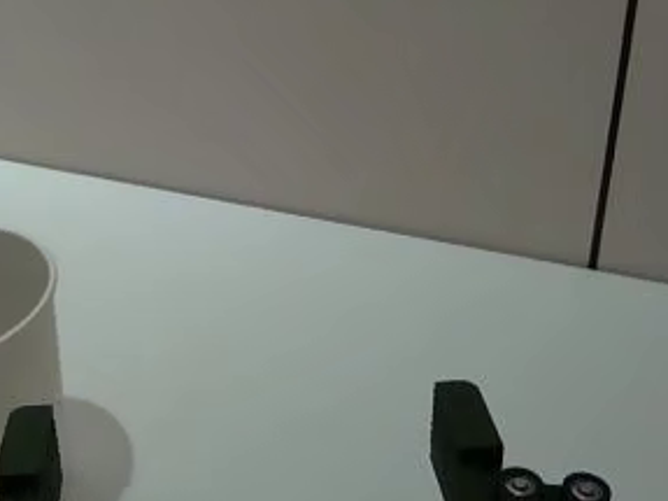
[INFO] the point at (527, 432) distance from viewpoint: 44.5 centimeters
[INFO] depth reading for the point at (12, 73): 58.8 centimeters
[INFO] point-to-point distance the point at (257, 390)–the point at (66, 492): 10.4 centimeters
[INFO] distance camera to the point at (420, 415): 45.1 centimeters
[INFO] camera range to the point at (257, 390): 46.2 centimeters
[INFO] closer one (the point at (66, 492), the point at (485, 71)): the point at (66, 492)
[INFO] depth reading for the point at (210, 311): 50.8 centimeters
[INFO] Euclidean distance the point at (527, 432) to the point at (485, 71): 17.9 centimeters
